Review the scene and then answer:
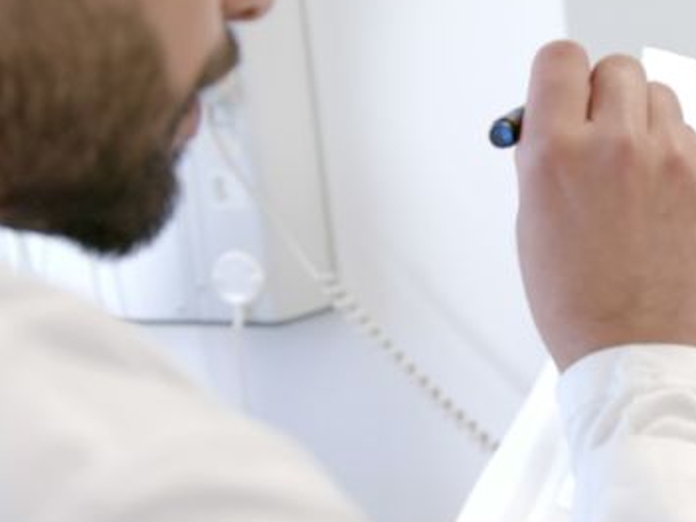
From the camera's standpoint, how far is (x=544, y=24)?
209 cm

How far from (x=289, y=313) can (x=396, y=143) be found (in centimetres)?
27

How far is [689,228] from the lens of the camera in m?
0.80

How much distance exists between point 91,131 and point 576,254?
297 millimetres

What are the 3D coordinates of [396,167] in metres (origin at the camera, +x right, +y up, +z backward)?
(0.07, 0.13, -2.24)

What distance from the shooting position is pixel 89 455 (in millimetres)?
433

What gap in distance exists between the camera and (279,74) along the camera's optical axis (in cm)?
223

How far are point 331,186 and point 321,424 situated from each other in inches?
12.8

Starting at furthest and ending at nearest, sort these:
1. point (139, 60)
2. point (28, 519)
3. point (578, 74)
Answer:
point (578, 74)
point (139, 60)
point (28, 519)

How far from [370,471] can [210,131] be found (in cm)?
52

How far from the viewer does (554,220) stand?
2.63 ft

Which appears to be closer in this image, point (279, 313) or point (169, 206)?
point (169, 206)

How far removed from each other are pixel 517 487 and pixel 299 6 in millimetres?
902

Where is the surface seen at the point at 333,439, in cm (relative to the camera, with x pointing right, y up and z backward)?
(-2, -25, -232)

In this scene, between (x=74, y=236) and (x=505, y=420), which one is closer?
(x=74, y=236)

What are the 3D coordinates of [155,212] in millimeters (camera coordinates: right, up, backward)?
(-69, 18, -627)

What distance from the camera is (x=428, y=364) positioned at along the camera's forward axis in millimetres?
2272

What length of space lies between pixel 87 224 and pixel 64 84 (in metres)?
0.06

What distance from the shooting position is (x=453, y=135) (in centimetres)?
218

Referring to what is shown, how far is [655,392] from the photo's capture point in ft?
2.48

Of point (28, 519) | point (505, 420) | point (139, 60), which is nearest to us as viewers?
point (28, 519)

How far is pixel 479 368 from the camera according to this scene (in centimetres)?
223
